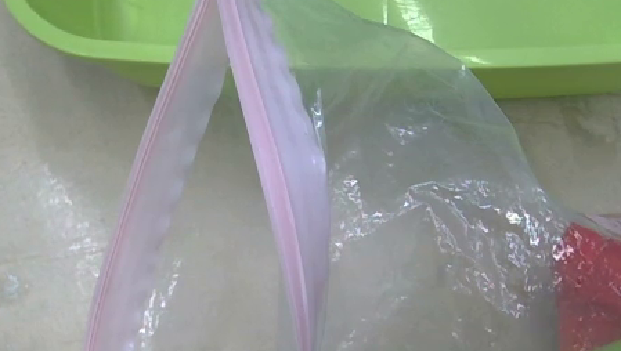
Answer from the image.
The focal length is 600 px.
what is distance of the spot at pixel (470, 213) to the camera
Measure in meters. Format: JSON

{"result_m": 0.221}

how far is it the spot at pixel (262, 31) to the spot at pixel (64, 20)
Measure in meters. Format: JSON

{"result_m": 0.185}

Of the spot at pixel (10, 93) and the spot at pixel (64, 20), which sits deeper in the scene? Format: JSON

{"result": "spot at pixel (10, 93)"}

What's the distance between the spot at pixel (574, 194) and the spot at pixel (574, 36) (meters)? Format: JSON

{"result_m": 0.085}

Give me the difference in range between the spot at pixel (574, 194) and the spot at pixel (262, 31), the first being farther. Measure in meters. Format: JSON

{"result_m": 0.147}

How far from the camera would you say the spot at pixel (574, 36) is (meters)? Format: JSON

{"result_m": 0.320}

Please tell me the depth of the spot at pixel (40, 3) as seen from the camera. Measure in meters. Format: JSON

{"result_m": 0.278}

